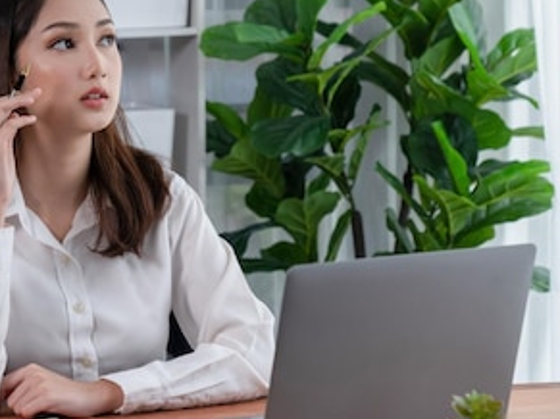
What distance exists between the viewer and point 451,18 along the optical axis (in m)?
3.53

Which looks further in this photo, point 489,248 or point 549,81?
point 549,81

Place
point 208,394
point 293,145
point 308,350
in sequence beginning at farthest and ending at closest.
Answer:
point 293,145 > point 208,394 > point 308,350

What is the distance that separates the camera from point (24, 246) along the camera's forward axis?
2538mm

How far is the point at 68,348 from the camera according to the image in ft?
8.32

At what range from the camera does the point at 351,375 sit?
6.38ft

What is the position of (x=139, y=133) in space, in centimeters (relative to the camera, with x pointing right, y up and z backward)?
(-30, 16, -370)

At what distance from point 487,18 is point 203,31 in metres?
0.65

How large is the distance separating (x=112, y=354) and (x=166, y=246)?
0.19 meters

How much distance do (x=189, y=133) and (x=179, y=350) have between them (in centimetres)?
119

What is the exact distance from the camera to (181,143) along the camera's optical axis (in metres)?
3.84

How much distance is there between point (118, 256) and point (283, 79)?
1206 mm

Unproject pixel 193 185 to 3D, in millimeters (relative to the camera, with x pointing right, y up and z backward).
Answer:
(-189, 52, -3743)

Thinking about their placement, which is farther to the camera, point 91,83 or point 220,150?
point 220,150

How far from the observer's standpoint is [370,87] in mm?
4214

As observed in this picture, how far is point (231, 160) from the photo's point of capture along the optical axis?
3747 millimetres

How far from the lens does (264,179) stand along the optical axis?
3816mm

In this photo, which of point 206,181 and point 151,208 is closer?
point 151,208

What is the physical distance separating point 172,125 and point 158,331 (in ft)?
3.97

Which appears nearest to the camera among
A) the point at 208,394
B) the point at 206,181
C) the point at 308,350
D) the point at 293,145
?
the point at 308,350

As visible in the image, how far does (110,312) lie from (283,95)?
124 cm

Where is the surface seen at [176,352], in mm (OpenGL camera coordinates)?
(-161, -223, -2662)

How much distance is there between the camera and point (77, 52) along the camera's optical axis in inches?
99.1
